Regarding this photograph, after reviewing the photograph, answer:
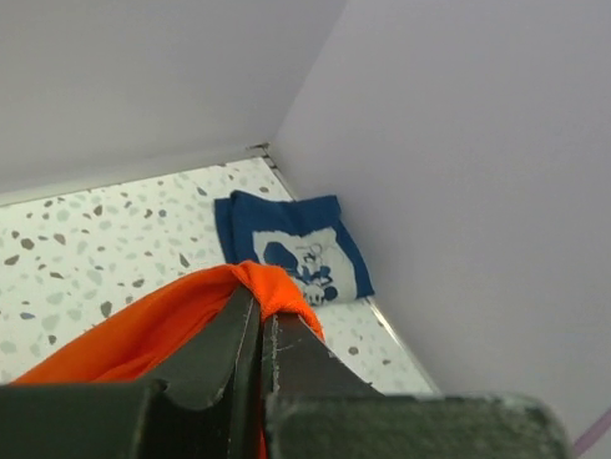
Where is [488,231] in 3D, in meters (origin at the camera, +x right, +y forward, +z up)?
(0.266, 0.715, -0.002)

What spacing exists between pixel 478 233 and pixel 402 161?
0.545 ft

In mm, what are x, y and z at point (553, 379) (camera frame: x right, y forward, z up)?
(348, 697, -211)

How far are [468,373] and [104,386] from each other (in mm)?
837

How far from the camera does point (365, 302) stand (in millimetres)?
841

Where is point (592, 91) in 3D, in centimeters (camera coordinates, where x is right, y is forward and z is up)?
(34.3, 57.6, 16.5)

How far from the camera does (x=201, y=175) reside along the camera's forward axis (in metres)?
0.85

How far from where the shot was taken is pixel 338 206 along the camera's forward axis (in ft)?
2.95

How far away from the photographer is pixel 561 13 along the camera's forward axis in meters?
0.58

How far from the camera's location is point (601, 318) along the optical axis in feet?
2.08

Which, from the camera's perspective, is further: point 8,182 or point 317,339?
point 8,182

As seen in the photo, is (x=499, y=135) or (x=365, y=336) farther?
(x=365, y=336)

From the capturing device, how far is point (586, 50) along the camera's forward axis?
57.0 centimetres

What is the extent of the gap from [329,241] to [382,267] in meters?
0.11

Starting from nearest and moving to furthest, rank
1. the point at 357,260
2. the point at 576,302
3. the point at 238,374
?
the point at 238,374, the point at 576,302, the point at 357,260

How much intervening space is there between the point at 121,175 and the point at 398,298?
0.51m

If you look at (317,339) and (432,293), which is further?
(432,293)

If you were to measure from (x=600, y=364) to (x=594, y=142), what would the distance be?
11.41 inches

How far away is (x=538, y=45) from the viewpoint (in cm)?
60.6

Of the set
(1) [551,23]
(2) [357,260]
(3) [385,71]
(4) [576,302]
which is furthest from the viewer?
(2) [357,260]

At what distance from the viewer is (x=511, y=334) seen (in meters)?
0.73

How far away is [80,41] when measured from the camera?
0.56 metres

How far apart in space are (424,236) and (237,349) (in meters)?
0.73
